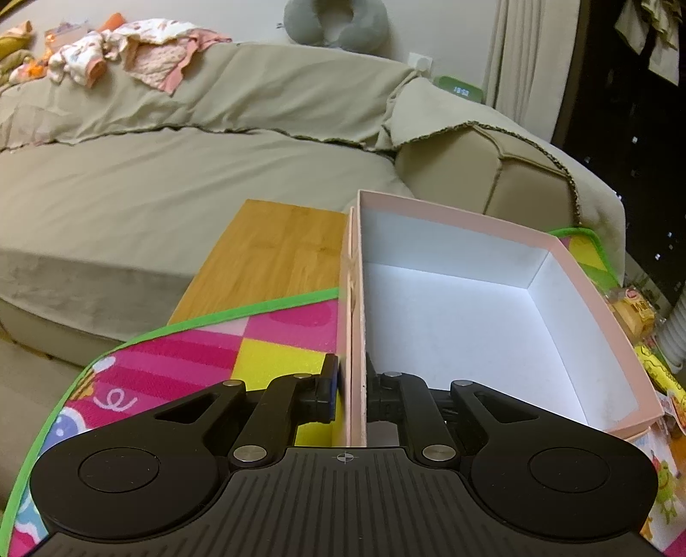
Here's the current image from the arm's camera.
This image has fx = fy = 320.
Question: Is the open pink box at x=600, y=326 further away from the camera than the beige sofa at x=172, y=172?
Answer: No.

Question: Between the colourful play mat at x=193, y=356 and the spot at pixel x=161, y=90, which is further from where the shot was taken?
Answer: It would be the spot at pixel x=161, y=90.

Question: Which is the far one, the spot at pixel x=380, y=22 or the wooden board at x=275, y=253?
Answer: The spot at pixel x=380, y=22 is deeper.

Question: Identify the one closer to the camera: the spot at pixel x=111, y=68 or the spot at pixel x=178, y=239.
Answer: the spot at pixel x=178, y=239

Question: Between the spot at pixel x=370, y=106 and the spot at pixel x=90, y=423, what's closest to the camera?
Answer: It's the spot at pixel x=90, y=423.

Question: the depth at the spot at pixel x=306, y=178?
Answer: Depth: 564 mm.

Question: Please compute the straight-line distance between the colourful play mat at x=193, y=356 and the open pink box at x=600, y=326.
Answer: Roughly 271 mm in a straight line.

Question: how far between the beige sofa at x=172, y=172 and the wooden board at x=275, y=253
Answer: Estimated: 395 mm.

